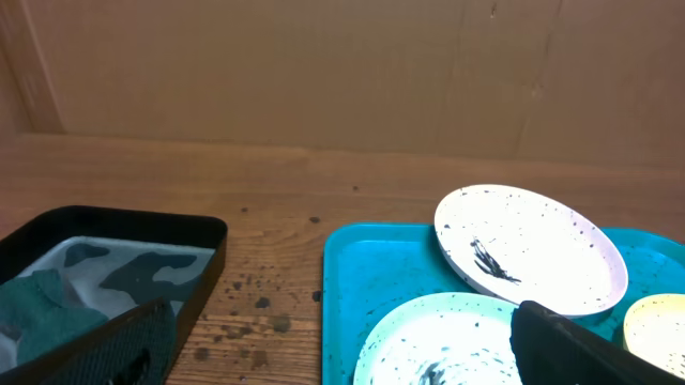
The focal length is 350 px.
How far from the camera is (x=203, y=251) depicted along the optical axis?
349 mm

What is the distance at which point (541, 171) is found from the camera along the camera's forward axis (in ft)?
1.870

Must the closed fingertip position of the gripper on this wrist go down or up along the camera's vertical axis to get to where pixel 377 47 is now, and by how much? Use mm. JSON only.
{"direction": "up", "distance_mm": 254}

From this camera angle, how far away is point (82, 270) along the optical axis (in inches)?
12.52

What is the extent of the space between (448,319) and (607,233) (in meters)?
0.261

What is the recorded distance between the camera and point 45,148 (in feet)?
1.811

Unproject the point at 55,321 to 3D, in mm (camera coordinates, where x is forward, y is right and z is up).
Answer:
(239, -200, -89)

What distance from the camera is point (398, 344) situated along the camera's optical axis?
0.269 m

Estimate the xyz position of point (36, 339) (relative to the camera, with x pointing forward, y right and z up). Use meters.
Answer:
(0.232, -0.206, -0.098)

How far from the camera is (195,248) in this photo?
0.351 m

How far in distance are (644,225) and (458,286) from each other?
308 mm

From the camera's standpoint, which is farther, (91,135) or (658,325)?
(91,135)

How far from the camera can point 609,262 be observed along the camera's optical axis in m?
0.338

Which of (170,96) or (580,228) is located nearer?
(580,228)

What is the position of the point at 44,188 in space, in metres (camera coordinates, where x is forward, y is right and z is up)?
(0.449, -0.390, 0.006)

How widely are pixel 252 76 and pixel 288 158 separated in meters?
0.140

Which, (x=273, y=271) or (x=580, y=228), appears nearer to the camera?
(x=273, y=271)

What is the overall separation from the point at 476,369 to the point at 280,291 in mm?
174

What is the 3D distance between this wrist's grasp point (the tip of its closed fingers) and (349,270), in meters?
0.253

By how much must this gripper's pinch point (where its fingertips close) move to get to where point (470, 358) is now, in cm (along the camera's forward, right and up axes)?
(16.9, 9.8, -9.2)

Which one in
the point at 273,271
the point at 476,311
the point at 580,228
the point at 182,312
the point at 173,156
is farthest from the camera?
the point at 173,156

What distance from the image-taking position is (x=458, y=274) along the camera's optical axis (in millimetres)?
320

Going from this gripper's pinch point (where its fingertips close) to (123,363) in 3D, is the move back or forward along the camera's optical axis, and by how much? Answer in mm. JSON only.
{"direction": "back", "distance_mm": 22}

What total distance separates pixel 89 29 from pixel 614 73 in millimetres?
805

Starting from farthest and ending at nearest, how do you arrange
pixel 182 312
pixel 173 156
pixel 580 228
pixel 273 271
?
pixel 173 156, pixel 580 228, pixel 273 271, pixel 182 312

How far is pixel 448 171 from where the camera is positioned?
0.554 metres

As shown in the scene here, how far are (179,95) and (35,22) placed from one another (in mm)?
217
